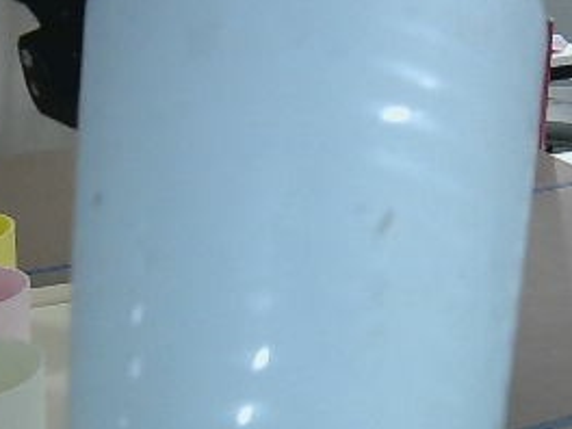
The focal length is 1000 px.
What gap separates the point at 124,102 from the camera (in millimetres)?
158

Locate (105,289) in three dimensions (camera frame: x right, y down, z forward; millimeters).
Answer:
(-28, 11, 152)

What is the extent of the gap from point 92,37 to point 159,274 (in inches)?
1.85

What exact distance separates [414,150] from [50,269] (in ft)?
2.583

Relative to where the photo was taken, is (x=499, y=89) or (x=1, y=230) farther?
(x=1, y=230)

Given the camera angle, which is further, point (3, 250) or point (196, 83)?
point (3, 250)

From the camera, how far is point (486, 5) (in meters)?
0.163

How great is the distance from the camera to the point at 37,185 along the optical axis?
113.5 cm

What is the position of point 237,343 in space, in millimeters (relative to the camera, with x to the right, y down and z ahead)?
(-7, 18, 139)

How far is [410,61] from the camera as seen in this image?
0.152 m

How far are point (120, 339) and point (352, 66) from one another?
0.053 m

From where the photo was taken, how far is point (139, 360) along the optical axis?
0.473 feet

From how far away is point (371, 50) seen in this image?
0.150m

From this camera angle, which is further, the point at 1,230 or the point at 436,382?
the point at 1,230

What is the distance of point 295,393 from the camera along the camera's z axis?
13.7 cm

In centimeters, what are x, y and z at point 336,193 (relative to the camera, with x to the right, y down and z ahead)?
(0.7, -0.3, 14.4)

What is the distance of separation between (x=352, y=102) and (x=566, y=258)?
30.41 inches

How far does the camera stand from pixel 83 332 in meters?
0.156

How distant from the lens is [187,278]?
0.144 m

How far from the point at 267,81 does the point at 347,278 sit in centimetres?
3.1
